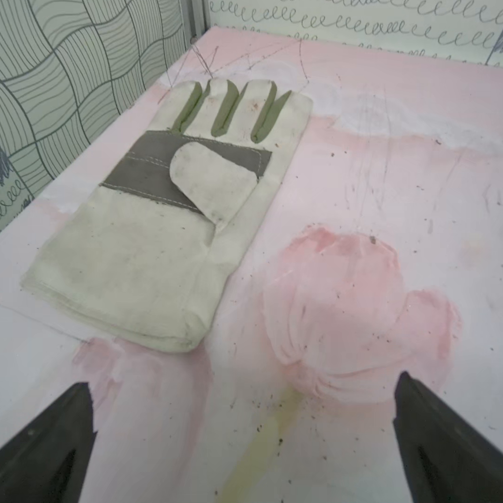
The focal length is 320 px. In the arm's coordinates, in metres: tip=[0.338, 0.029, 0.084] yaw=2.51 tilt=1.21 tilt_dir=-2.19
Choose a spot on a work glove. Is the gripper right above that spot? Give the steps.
Work glove: pixel (173, 216)
Where the gripper would land: (248, 445)
Gap right in the picture ≈ -0.052 m
Gap up in the picture ≈ 0.125 m
Picture right, in the arm's axes = (cos(yaw), sin(yaw)) = (cos(2.51), sin(2.51)) = (-0.807, 0.590)
Picture up, in the arm's axes = (-sin(yaw), cos(yaw)) = (-0.590, -0.807)
Move = gap right × picture right + gap up × picture up = -0.052 × (-0.807, 0.590) + 0.125 × (-0.590, -0.807) = (-0.032, -0.132) m
Target = tip + move = (0.338, 0.029) + (-0.032, -0.132) = (0.306, -0.103) m
Length of the move = √((-0.032)² + (-0.132)²) = 0.136 m
Lined up (within 0.02 m)? 0.136 ≥ 0.02, so no
